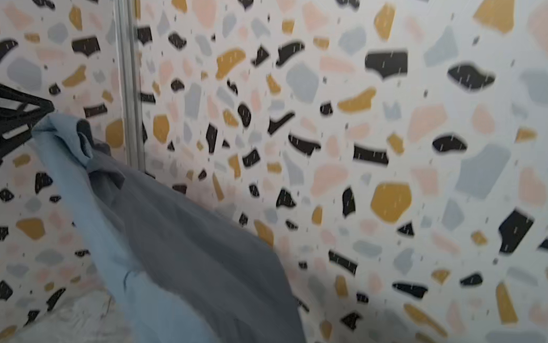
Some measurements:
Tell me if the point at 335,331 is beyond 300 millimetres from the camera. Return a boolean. True
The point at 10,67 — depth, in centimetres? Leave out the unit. 57.9
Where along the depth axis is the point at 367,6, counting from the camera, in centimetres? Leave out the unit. 49.9
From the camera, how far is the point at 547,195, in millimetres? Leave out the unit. 451
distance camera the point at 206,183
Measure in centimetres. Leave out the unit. 74.3
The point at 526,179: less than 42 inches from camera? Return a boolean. True
